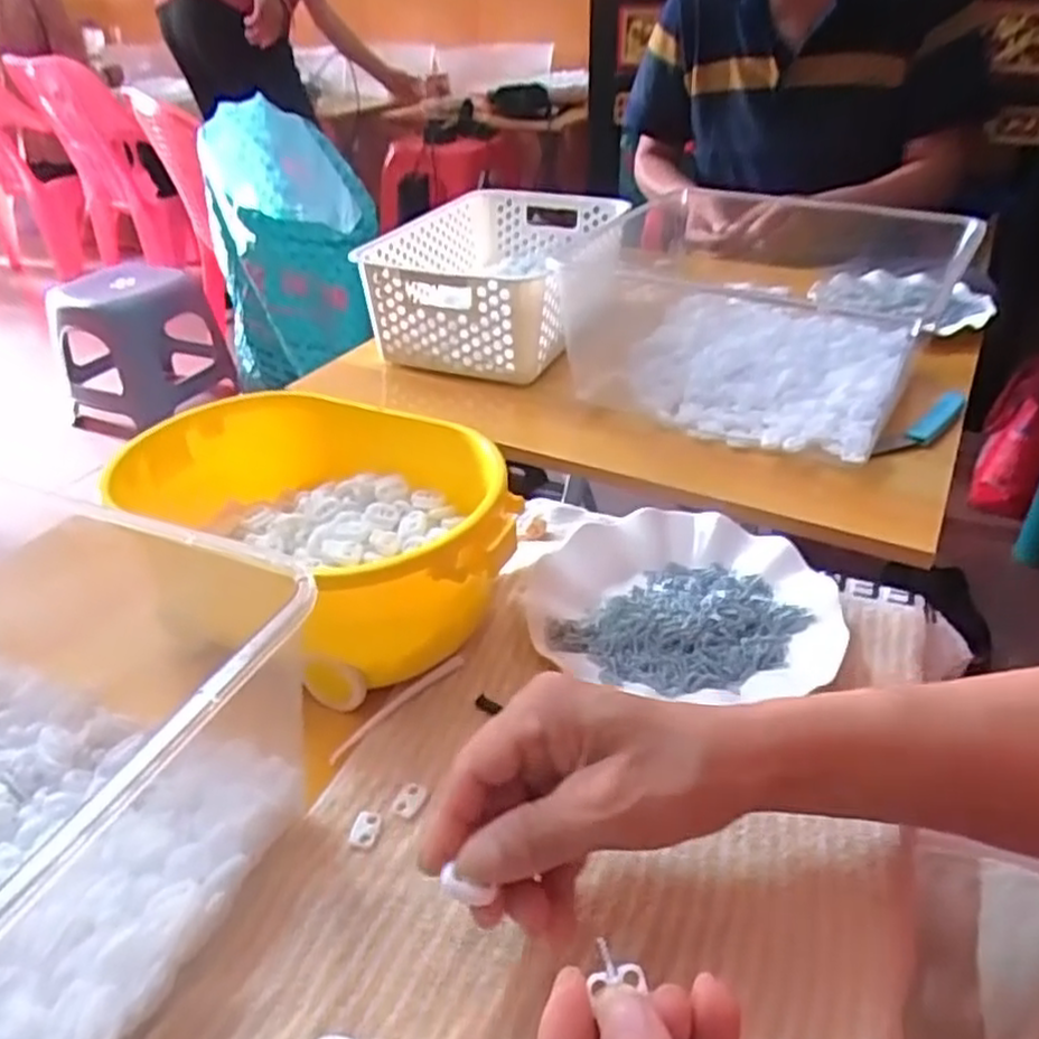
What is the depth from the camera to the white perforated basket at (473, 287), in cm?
89.0
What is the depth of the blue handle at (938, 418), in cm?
71.0
